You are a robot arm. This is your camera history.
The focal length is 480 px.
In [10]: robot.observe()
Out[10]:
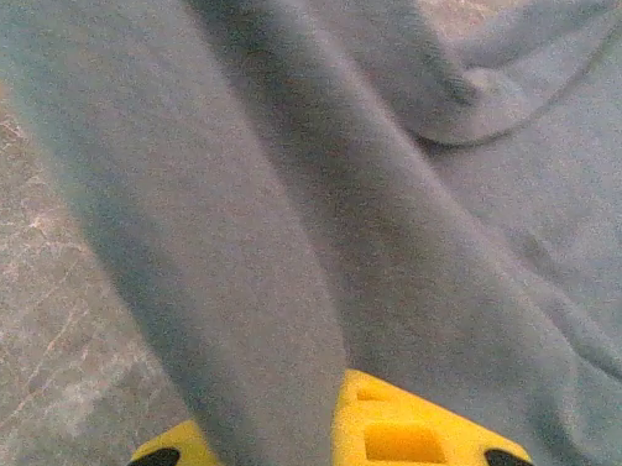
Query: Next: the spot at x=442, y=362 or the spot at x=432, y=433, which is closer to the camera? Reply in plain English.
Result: The spot at x=432, y=433 is closer.
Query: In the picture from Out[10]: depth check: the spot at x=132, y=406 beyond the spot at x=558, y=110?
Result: No.
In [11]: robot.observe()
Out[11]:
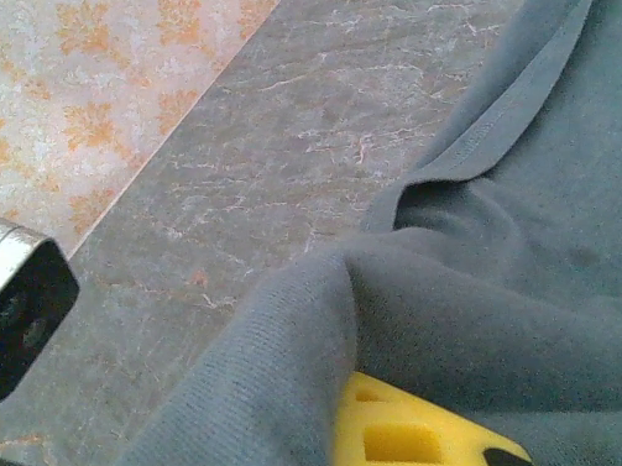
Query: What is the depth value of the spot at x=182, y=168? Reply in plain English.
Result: The depth is 41.4cm.
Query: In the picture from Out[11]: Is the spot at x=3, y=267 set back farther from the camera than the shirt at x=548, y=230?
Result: No.
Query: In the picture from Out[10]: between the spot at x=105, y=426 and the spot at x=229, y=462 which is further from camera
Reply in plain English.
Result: The spot at x=105, y=426 is the more distant one.
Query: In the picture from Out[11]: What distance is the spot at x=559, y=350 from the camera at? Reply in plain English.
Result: Looks like 14.0cm.
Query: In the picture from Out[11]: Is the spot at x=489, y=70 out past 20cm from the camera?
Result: Yes.
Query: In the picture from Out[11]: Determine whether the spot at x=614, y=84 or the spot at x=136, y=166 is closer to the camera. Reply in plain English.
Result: The spot at x=614, y=84 is nearer.
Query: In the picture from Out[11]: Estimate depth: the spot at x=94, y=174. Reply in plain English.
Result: Estimated at 51.7cm.
